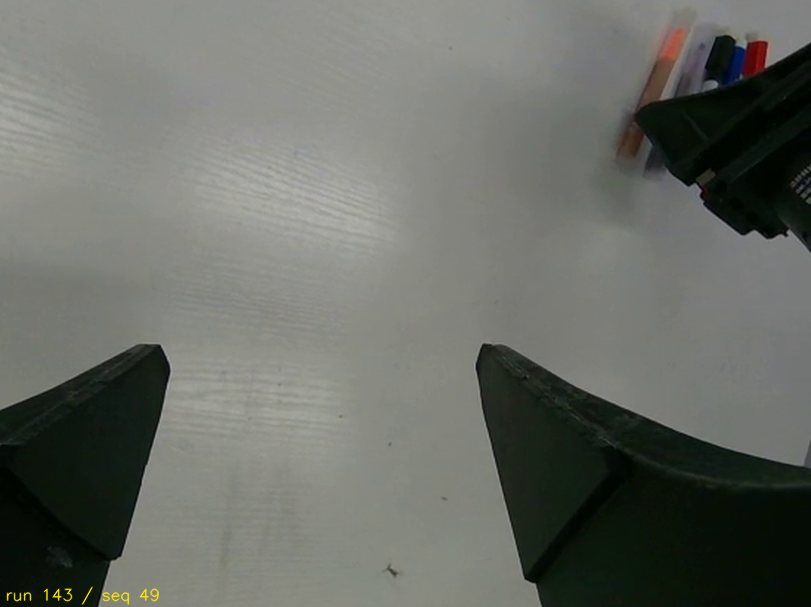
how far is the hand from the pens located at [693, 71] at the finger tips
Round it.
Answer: 0.43 meters
